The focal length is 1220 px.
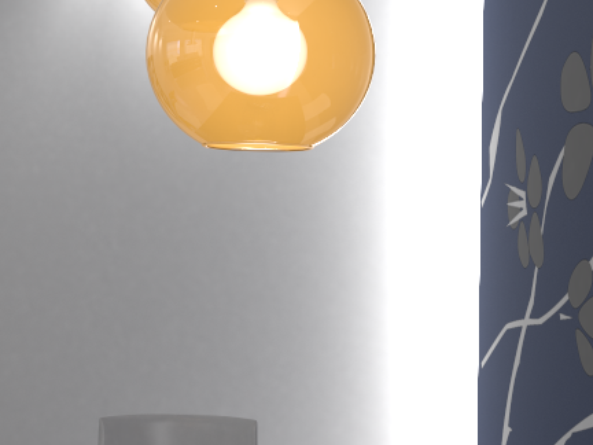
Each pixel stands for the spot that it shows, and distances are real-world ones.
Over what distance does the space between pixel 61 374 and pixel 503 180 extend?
2.19 metres

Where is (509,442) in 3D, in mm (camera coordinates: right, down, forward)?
(879, 912, 5236)

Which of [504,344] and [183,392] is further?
[183,392]

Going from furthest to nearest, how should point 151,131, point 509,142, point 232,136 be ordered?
point 151,131 → point 509,142 → point 232,136

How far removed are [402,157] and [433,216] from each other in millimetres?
318

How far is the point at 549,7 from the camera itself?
16.0ft

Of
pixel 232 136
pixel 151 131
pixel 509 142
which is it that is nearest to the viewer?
pixel 232 136

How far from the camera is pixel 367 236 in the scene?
19.3ft

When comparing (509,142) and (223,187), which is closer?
(509,142)

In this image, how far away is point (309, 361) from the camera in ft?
19.2

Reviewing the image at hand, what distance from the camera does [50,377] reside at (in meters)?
5.63

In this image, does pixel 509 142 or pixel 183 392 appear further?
pixel 183 392

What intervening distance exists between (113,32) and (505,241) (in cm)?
204

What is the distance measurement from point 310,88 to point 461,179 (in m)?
4.28

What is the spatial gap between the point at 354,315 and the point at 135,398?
1.11 meters

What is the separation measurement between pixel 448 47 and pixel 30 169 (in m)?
2.09

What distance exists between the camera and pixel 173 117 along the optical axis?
6.09 ft

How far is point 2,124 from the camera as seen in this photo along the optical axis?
5599 millimetres

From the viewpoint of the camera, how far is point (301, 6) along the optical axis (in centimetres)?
174

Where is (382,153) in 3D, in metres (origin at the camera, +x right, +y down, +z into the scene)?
(0.41, -0.33, 5.91)

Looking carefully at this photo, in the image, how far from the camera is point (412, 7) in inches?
234

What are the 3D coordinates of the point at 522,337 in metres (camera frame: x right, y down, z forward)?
(0.91, 0.46, 5.11)

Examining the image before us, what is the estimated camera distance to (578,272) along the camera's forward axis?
180 inches
